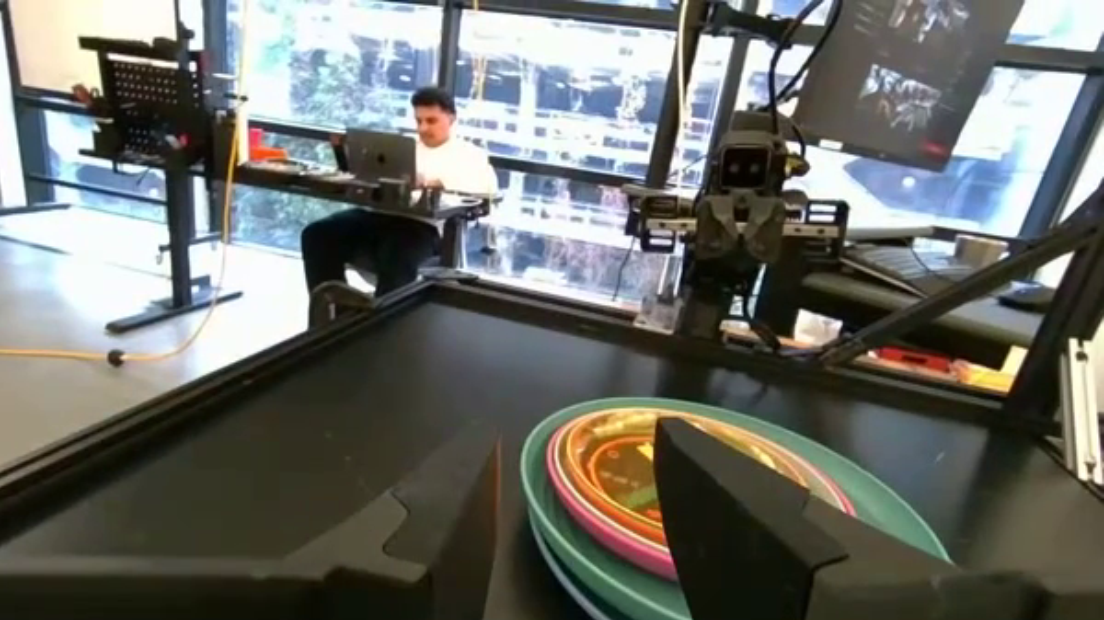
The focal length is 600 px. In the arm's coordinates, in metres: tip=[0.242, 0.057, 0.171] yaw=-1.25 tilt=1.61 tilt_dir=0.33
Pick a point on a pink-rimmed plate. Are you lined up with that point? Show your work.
Pink-rimmed plate: at (562, 482)
Where the gripper would land if lowered vertically: below the image
Gap right in the image ~ 0.038 m
Gap up in the image ~ 0.225 m
Image right, in the arm's axes = (cos(yaw), sin(yaw)) = (cos(-1.25), sin(-1.25)) = (0.315, -0.949)
Image up, in the arm's axes = (-sin(yaw), cos(yaw)) = (0.949, 0.315)
Move = gap right * image right + gap up * image up = 0.038 * (0.315, -0.949) + 0.225 * (0.949, 0.315) = (0.225, 0.035) m
Goal = tip + move = (0.242, 0.057) + (0.225, 0.035) = (0.467, 0.092) m
Length of the move = sqrt(0.225**2 + 0.035**2) = 0.228 m
Lined up (within 0.02 m)? 0.228 >= 0.02, so no
